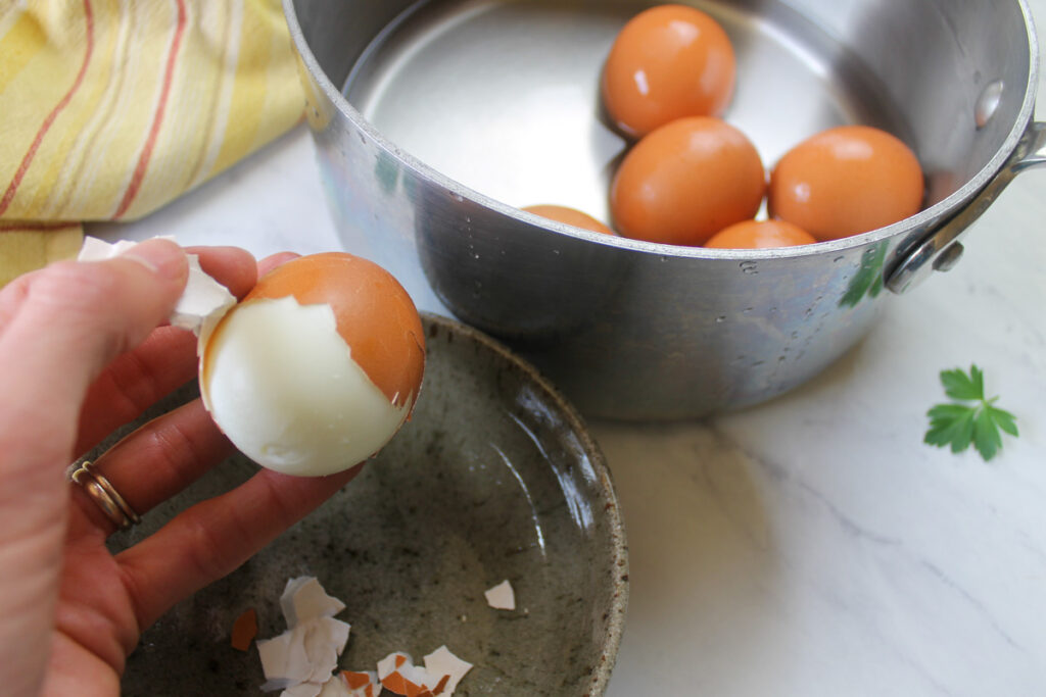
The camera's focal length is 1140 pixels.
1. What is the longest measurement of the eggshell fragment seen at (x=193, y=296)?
It's 3.3 cm long.
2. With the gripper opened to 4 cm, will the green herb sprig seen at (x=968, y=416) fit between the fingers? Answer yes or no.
Yes
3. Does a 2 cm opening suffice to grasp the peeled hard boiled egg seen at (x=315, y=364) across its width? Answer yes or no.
No
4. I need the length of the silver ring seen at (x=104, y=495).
close to 1.9 cm
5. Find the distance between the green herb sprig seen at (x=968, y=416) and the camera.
33.0 cm, roughly.
